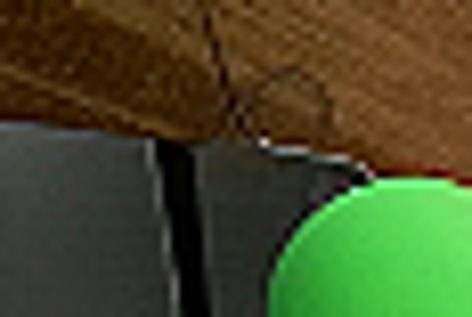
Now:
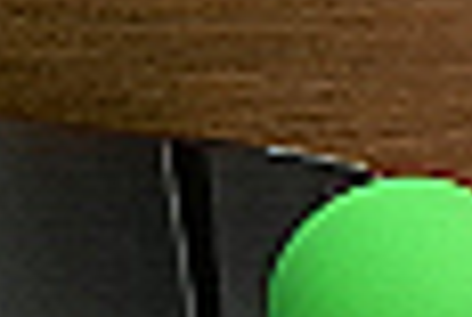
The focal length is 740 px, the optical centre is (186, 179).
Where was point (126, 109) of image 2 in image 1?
hidden
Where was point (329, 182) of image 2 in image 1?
on the gripper
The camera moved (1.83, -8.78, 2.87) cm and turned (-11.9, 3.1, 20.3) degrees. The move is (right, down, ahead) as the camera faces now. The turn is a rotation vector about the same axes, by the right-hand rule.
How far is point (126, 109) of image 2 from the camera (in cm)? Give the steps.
Match in image 1: hidden, so can't triangulate
Depth: about 90.2 cm
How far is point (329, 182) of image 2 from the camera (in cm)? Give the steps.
Match in image 1: it moves with the camera, so can't triangulate
Depth: about 67.8 cm
